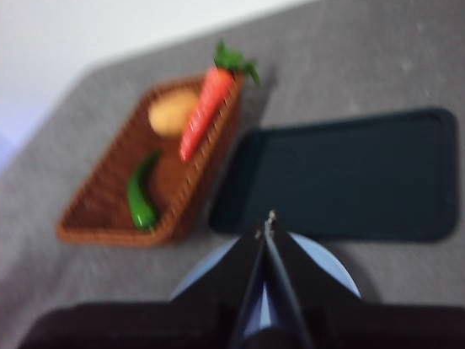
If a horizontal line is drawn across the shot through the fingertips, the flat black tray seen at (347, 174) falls above it.
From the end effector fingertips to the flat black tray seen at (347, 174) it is 28.6 cm.
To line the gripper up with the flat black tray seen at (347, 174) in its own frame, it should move 8.9 cm right and 9.3 cm down.
